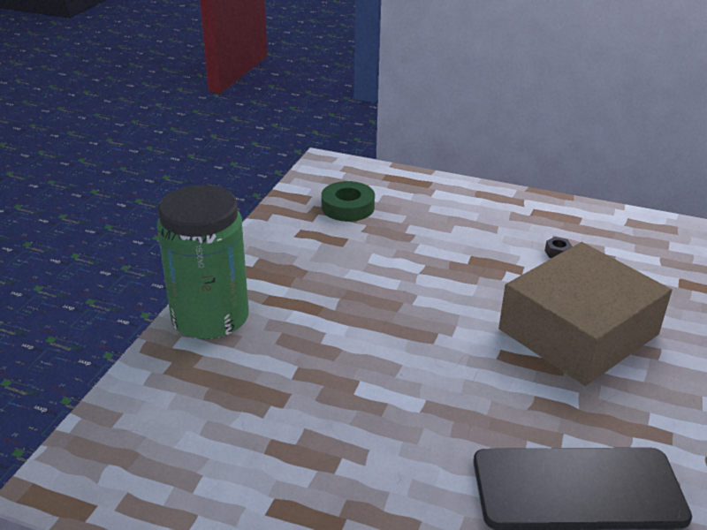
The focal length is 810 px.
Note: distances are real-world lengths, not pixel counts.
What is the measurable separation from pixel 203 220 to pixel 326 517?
27.6 centimetres

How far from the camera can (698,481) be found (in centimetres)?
66.0

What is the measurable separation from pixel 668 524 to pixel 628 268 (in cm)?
27.1

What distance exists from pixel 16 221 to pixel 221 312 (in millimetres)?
1746

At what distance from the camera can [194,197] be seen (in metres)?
0.755

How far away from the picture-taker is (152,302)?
2.005 meters

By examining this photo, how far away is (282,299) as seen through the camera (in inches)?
33.55

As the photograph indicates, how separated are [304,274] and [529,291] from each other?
0.250m

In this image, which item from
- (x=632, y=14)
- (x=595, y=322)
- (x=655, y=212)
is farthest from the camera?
(x=632, y=14)

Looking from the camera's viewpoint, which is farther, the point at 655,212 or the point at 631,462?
the point at 655,212

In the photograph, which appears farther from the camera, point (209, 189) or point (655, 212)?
point (655, 212)

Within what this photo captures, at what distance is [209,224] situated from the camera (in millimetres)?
722

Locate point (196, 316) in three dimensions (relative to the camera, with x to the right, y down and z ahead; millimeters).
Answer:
(-149, 49, 774)

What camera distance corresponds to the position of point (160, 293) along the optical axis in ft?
6.676

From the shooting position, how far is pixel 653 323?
78.8 cm

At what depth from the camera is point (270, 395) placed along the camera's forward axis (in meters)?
0.735

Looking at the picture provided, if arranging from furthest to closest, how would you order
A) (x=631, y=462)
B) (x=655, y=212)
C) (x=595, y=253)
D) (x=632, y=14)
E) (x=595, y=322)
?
(x=632, y=14), (x=655, y=212), (x=595, y=253), (x=595, y=322), (x=631, y=462)

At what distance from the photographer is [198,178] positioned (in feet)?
8.262

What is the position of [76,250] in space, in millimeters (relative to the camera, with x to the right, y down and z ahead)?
(-745, -39, 2188)

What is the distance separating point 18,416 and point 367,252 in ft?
3.576

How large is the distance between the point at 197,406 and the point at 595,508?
1.128 feet

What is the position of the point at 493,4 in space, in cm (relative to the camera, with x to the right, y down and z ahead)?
(22.1, -41.0, 128.2)

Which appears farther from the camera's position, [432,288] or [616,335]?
[432,288]
